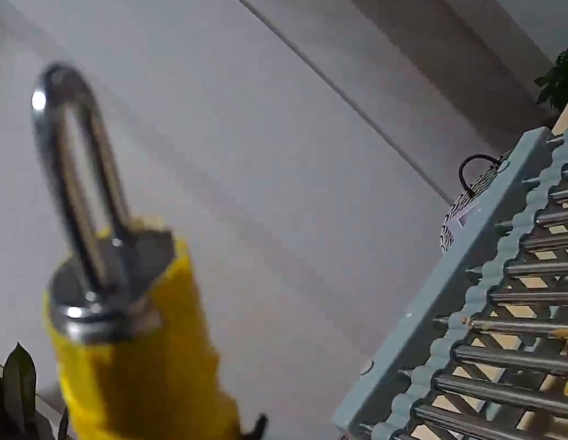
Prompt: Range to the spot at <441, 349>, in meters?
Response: 0.253

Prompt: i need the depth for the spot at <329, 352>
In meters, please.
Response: 1.806

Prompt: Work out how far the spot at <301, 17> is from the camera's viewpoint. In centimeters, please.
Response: 198.2

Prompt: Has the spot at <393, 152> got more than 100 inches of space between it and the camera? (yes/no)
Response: No.

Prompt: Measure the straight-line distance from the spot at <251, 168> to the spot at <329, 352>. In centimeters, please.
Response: 67.8

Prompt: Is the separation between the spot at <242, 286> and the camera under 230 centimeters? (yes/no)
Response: Yes.

